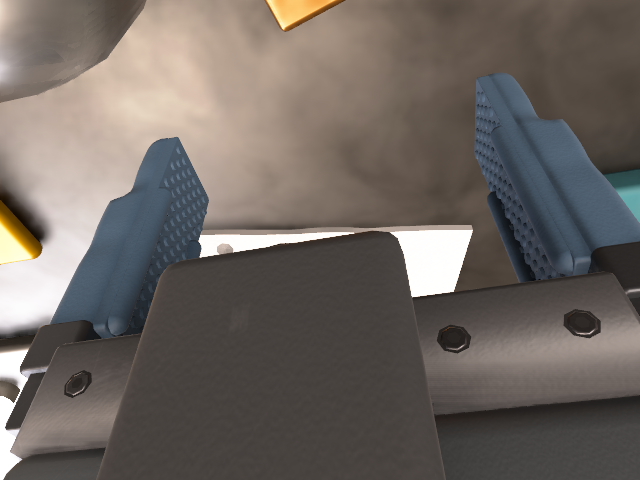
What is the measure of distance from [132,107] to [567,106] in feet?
0.678

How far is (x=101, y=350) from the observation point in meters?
0.081

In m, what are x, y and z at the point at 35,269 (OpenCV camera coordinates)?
(-0.185, 0.019, 0.302)

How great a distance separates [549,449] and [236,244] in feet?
0.781

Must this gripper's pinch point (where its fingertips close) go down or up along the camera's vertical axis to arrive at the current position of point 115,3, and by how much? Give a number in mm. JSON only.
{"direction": "up", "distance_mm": 29}

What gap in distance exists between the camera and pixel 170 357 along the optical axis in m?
0.049

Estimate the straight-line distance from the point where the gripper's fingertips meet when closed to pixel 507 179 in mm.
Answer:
59

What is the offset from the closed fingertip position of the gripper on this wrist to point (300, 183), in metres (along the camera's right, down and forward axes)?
(-0.014, 0.001, 0.098)

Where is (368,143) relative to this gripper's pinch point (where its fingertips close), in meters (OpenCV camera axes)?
(0.022, -0.017, 0.080)

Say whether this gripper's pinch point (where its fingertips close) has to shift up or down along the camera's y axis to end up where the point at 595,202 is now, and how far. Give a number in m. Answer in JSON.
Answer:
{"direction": "down", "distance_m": 0.024}

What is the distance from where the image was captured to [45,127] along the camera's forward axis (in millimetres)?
227

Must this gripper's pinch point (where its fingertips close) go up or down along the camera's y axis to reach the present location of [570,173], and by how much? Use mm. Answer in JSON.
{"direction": "down", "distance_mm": 18}

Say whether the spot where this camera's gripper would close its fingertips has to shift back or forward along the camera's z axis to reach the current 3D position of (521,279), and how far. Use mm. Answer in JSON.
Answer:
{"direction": "back", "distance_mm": 41}

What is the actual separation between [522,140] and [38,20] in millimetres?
115

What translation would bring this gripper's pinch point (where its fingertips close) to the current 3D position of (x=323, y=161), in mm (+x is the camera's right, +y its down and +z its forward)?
(-1, -9, 88)

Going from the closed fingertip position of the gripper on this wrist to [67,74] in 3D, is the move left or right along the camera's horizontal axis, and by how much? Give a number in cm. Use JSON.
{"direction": "left", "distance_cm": 6.8}

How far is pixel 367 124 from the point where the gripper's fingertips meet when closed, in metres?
0.079

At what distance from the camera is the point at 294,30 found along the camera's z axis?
0.640ft

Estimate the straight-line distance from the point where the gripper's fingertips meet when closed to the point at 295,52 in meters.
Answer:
0.070

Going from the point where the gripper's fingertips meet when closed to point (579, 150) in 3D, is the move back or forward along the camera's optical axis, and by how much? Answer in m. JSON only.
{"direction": "back", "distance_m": 0.049}
